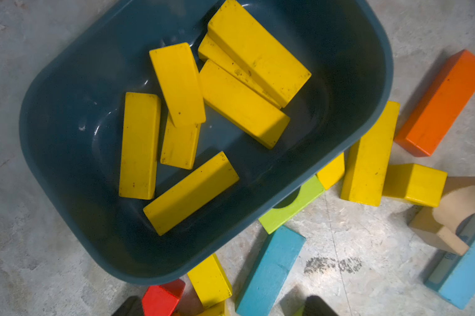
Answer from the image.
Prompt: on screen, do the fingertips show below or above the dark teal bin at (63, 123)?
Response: Below.

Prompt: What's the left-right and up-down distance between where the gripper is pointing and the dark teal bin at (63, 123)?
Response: 5.0 inches left / 2.1 inches up.

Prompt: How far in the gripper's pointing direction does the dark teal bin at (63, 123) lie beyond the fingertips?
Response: Approx. 4.2 inches.

